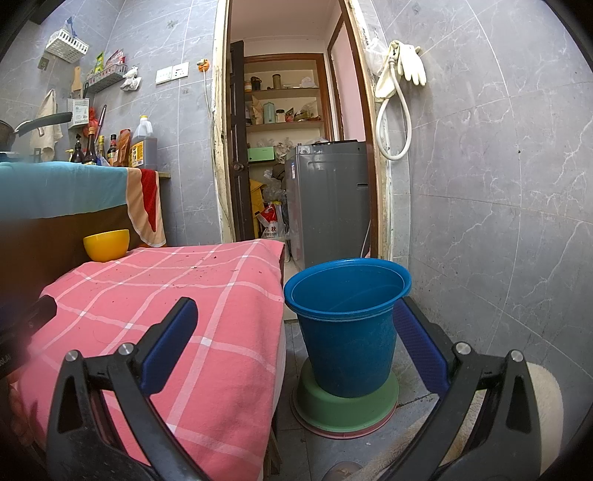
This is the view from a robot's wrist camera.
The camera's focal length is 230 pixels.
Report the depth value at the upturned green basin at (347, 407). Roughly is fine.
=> 419 mm.
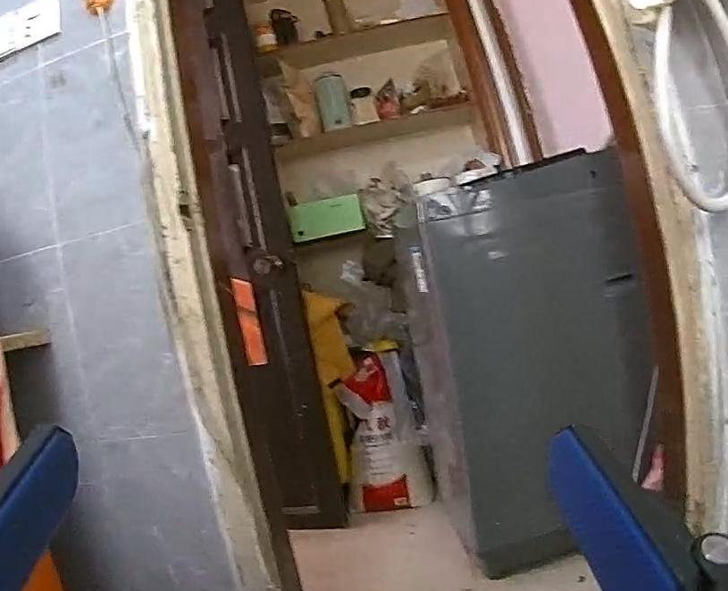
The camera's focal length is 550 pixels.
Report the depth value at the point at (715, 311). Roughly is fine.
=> 674 mm.
